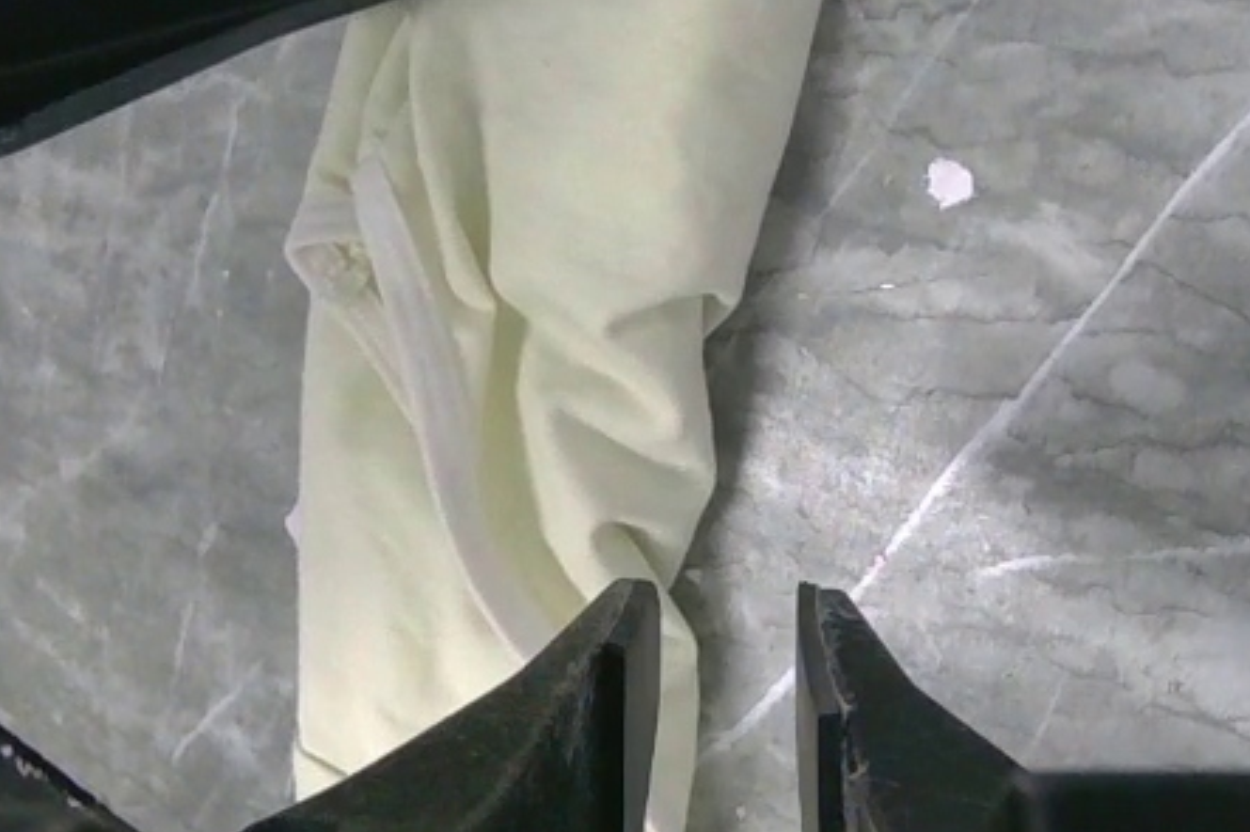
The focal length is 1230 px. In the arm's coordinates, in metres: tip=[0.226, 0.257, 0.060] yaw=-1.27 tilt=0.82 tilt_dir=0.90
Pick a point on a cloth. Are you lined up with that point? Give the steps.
Cloth: at (540, 179)
Going straight down, the gripper lands at: (902, 519)
Offset right in the picture ≈ -0.050 m
Offset up in the picture ≈ 0.051 m
Picture right, in the arm's axes = (cos(yaw), sin(yaw)) = (cos(-1.27), sin(-1.27)) = (0.296, -0.955)
Picture up, in the arm's axes = (-sin(yaw), cos(yaw)) = (0.955, 0.296)
Move = offset right × picture right + offset up × picture up = -0.050 × (0.296, -0.955) + 0.051 × (0.955, 0.296) = (0.034, 0.063) m
Target = tip + move = (0.226, 0.257) + (0.034, 0.063) = (0.260, 0.320) m
Length of the move = √(0.034² + 0.063²) = 0.072 m
Lined up (within 0.02 m)? 0.072 ≥ 0.02, so no
